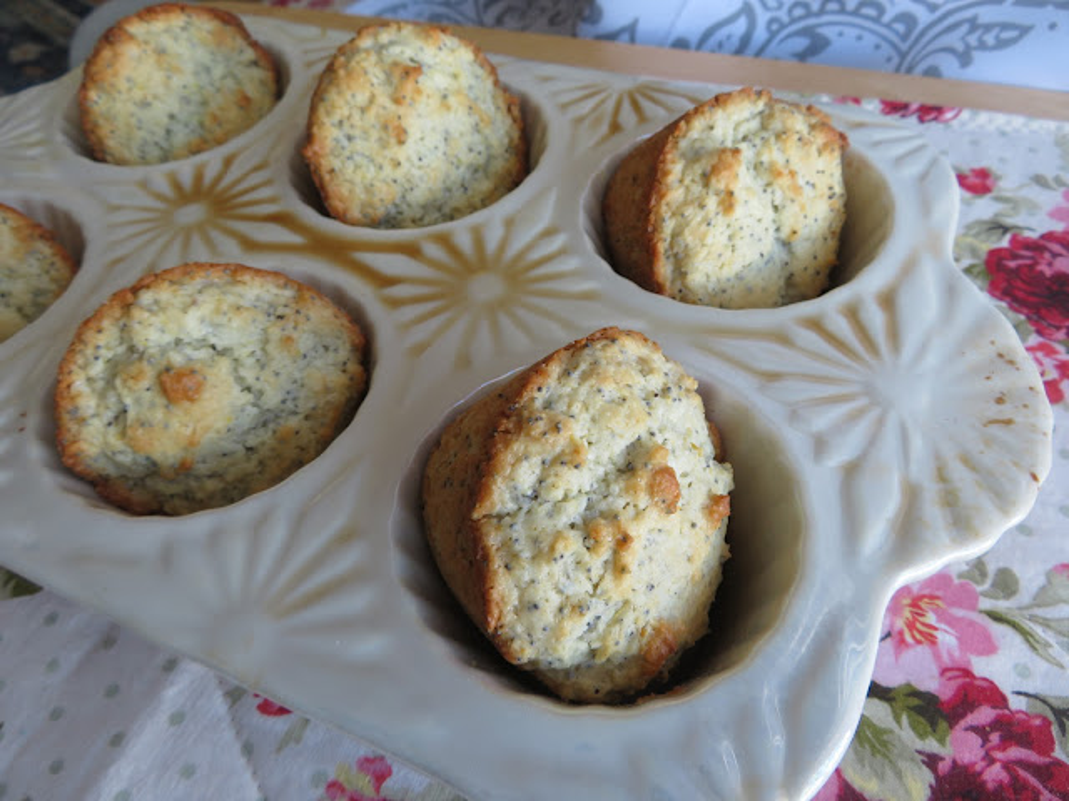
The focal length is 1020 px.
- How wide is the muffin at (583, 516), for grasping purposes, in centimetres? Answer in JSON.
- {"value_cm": 7}
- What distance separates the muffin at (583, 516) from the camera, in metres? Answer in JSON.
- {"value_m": 0.19}
